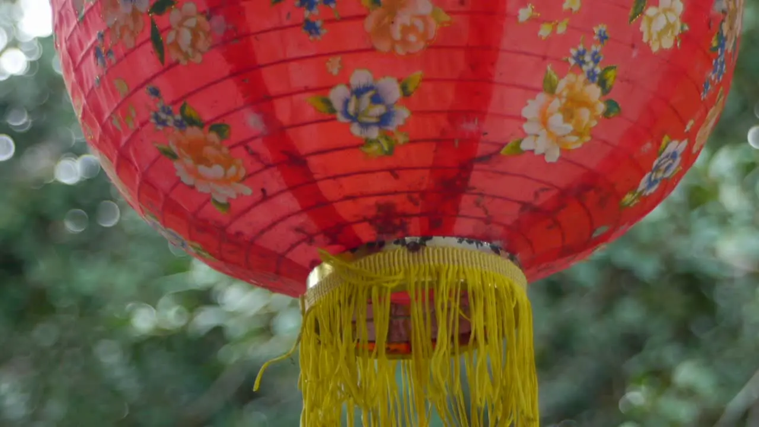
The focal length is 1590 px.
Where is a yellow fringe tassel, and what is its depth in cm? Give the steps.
Position in the image: (428, 361)
Edge pixels: (262, 367), (531, 340)
Apparent span = sqrt((531 - 262)**2 + (367 - 340)**2) = 270 px
True span ~ 13.5 cm
Depth = focal length * true span / apparent span = 1590 * 13.5 / 270 = 79.5 cm
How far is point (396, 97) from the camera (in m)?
0.72
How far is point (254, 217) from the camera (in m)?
0.79
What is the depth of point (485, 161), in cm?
74.0
